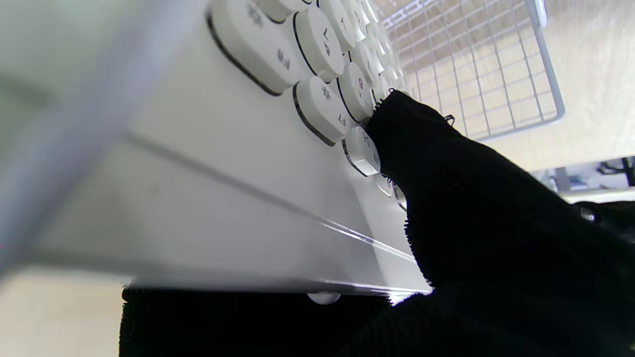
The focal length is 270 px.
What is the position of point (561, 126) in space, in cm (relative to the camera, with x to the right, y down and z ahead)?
(47.9, -10.2, 50.7)

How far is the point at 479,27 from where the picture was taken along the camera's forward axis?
284 millimetres

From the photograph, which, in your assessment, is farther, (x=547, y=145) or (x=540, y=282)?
(x=547, y=145)

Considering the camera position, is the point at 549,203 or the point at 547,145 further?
the point at 547,145

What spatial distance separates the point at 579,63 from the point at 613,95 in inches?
5.56

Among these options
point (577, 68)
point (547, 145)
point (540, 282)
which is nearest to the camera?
point (540, 282)

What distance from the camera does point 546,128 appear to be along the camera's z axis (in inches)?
20.37

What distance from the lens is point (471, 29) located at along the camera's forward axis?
0.287 metres

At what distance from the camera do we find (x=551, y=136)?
559mm

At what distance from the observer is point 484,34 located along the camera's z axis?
0.963ft

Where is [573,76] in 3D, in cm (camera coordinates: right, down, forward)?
(36.1, -14.2, 36.4)

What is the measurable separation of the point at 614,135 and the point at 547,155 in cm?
13.3

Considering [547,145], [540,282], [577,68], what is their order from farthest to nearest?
[547,145] → [577,68] → [540,282]

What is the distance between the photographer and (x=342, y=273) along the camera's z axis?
74 millimetres

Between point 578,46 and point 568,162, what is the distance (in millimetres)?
561

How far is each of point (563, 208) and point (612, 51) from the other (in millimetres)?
434

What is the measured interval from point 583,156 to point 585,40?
20.95 inches

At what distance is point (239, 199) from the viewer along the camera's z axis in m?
0.055

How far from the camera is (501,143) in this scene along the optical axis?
593 mm

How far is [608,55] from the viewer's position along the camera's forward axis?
0.323 metres

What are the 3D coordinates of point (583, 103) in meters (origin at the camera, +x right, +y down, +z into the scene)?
(0.442, -0.122, 0.429)
